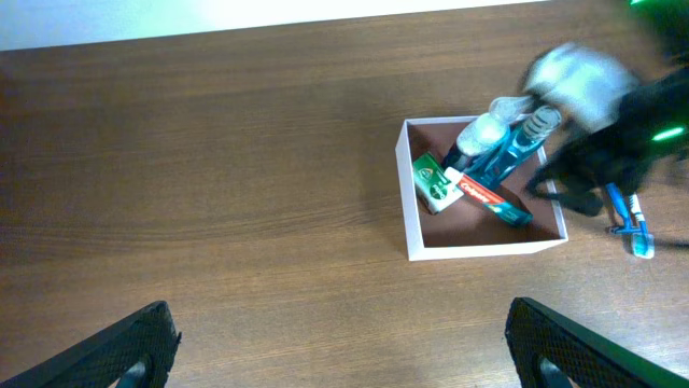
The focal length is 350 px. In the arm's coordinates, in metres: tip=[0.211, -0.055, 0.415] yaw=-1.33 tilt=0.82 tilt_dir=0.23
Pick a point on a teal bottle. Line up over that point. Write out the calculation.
Teal bottle: pixel (506, 162)
Where the gripper would land: (341, 326)
Gap right in the image ≈ 0.223 m
Gap up in the image ≈ 0.212 m
Image right, in the arm's axes = (cos(yaw), sin(yaw)) = (cos(-1.33), sin(-1.33)) = (0.238, -0.971)
Image up, in the arm's axes = (-sin(yaw), cos(yaw)) = (0.971, 0.238)
Move = gap right × image right + gap up × image up = 0.223 × (0.238, -0.971) + 0.212 × (0.971, 0.238) = (0.259, -0.166) m
New position = tip + move = (0.211, -0.055) + (0.259, -0.166) = (0.470, -0.221) m
Distance to move = √(0.259² + (-0.166)²) = 0.308 m
Already lined up (within 0.02 m)? 0.308 ≥ 0.02, so no
